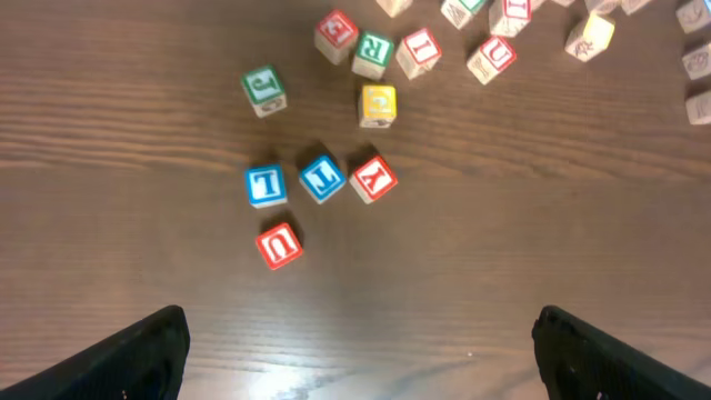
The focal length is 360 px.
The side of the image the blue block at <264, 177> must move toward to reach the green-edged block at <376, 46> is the right.
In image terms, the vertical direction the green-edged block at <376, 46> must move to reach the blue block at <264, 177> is down.
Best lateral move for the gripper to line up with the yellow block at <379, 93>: right.
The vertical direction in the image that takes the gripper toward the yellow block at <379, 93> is up.
